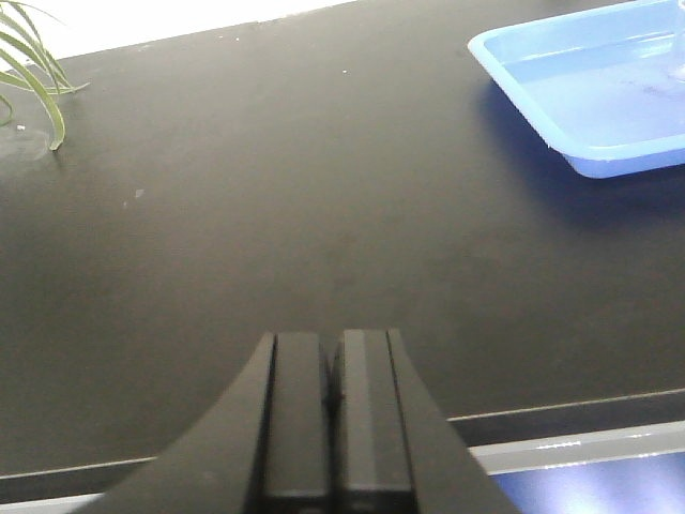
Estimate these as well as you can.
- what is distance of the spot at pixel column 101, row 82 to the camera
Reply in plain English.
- Somewhere near 68.6 centimetres.
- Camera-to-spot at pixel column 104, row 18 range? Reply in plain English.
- Depth: 82.3 centimetres.
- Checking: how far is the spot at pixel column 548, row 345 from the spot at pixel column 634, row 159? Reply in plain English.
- roughly 14.2 centimetres
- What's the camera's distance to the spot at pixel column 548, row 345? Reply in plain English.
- That's 25.8 centimetres.
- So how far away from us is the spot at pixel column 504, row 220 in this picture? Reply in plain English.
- Its depth is about 33.6 centimetres.
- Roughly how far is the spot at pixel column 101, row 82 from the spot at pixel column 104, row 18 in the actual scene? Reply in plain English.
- Estimated: 20.3 centimetres.
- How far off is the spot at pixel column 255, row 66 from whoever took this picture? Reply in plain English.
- The depth is 63.8 centimetres.
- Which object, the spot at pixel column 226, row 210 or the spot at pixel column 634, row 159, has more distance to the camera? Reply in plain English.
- Looks like the spot at pixel column 226, row 210.
